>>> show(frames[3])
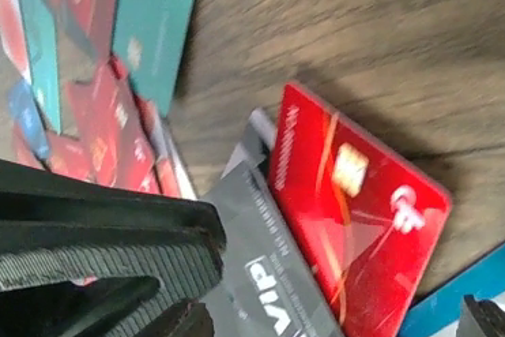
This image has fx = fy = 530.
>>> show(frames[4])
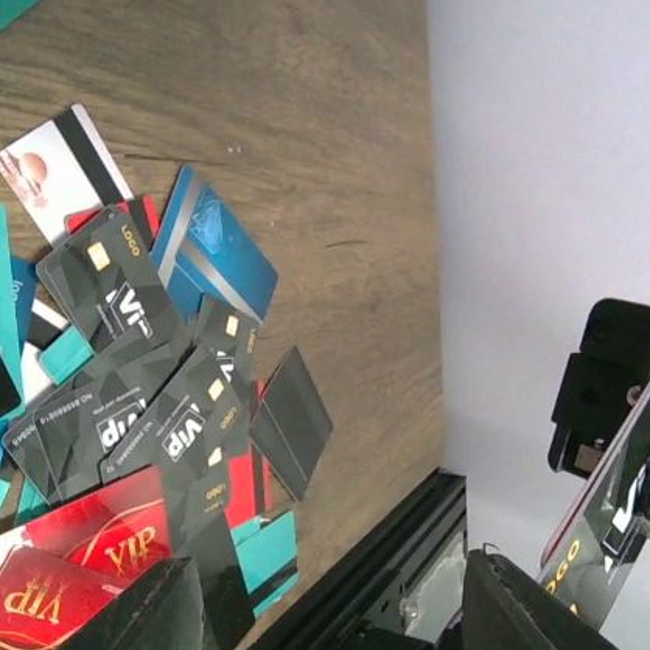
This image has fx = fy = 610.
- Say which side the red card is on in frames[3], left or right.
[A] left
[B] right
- B
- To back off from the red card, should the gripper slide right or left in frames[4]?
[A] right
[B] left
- A
